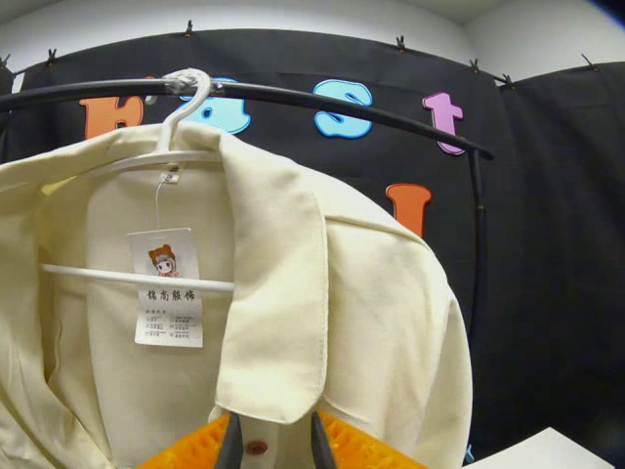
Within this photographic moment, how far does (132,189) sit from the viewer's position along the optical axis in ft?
0.66

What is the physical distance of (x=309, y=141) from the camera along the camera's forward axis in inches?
36.62

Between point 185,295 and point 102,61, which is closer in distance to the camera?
point 185,295

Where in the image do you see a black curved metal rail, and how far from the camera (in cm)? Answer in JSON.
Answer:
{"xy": [328, 102], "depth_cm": 29.2}

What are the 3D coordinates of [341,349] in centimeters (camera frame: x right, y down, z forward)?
(1.6, 6.7, 15.2)

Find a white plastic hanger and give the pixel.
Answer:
[137, 276]

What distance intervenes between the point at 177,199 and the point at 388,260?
0.14m

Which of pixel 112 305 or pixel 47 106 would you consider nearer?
pixel 112 305

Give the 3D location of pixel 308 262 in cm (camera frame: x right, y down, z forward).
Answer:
(-0.2, 1.5, 15.1)

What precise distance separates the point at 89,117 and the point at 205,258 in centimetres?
101.8

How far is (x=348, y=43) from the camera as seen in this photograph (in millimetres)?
1003

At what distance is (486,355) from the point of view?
1.00m

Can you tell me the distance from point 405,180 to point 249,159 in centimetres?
89.8

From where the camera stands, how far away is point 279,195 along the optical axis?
0.17 m

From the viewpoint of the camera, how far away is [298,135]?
0.93 metres

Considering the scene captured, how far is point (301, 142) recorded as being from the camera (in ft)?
3.04

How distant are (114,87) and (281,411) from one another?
0.28 m

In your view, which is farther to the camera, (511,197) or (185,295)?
(511,197)

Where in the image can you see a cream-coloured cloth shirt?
(328, 308)

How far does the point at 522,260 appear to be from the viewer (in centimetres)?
106.4
